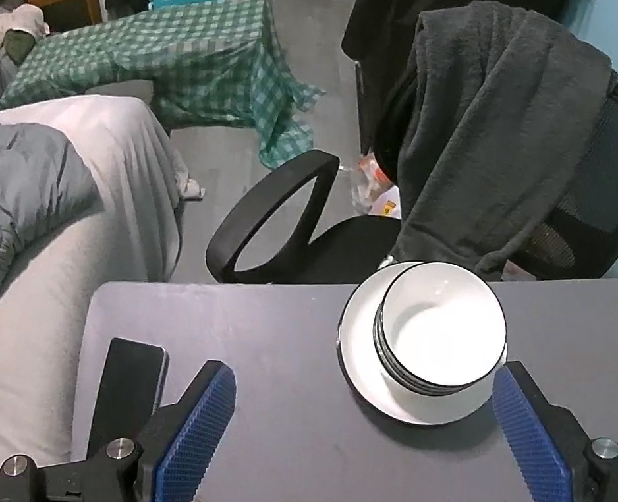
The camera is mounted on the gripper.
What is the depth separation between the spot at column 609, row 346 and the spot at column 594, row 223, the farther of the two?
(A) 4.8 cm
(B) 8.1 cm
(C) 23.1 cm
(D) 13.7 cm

(B)

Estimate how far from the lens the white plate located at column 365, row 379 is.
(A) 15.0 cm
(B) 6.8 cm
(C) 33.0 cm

(C)

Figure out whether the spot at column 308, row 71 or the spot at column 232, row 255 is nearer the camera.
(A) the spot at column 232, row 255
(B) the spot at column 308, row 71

(A)

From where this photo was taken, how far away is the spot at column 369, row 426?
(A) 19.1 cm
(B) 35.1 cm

(B)

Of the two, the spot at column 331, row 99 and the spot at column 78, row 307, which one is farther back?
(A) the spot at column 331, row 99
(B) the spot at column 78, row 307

(A)

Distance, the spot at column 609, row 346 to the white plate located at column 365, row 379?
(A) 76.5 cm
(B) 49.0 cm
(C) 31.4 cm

(C)

